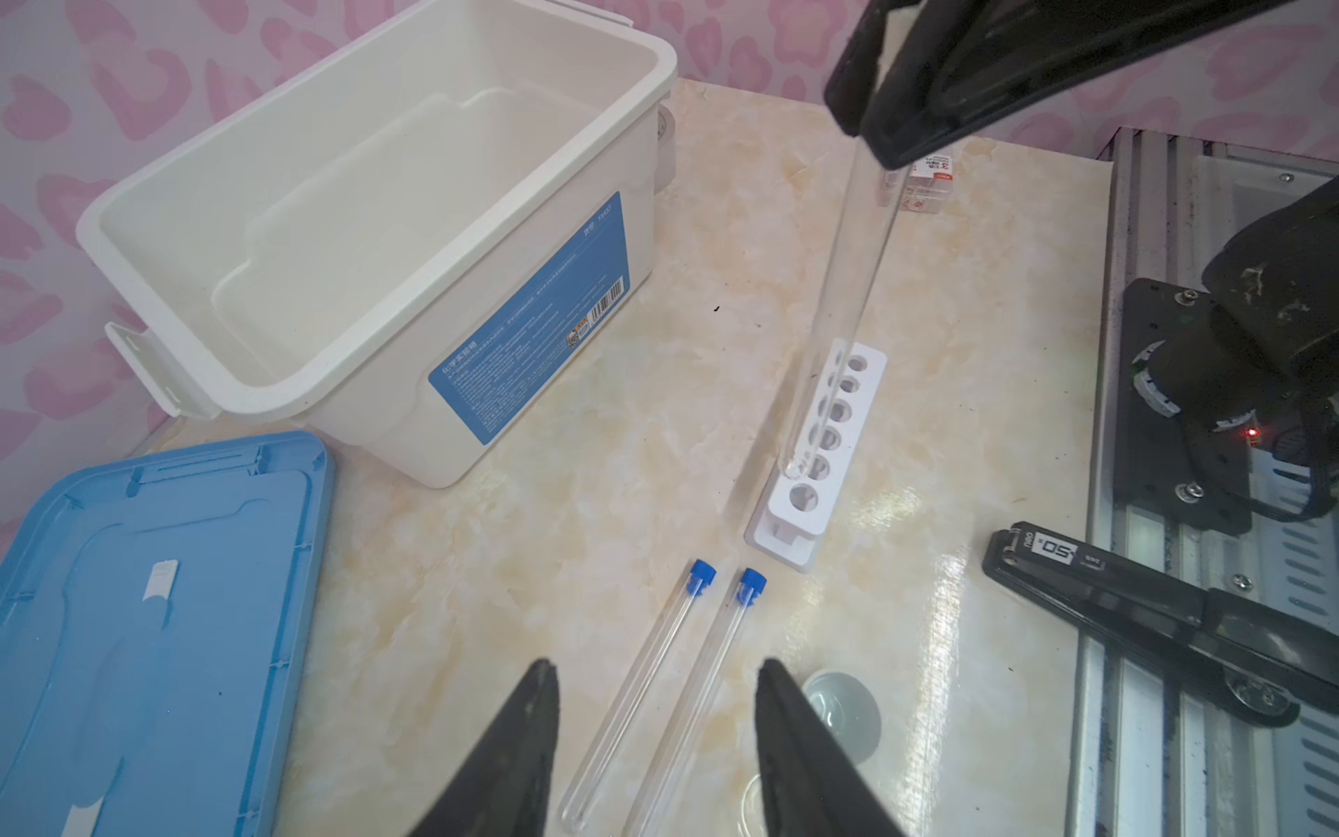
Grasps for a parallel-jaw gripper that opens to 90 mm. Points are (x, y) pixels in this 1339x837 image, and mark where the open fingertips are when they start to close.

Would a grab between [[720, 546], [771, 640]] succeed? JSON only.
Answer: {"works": true}

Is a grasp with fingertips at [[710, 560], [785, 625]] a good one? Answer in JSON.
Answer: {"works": false, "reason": "blocked"}

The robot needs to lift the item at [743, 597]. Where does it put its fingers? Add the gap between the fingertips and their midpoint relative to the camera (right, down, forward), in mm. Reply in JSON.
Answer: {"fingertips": [[727, 612], [771, 571]], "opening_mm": 40, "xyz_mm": [66, 110, 314]}

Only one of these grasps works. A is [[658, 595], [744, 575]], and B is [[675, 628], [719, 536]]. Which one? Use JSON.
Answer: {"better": "B", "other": "blocked"}

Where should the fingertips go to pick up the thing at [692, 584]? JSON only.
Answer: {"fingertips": [[680, 629], [714, 534]]}

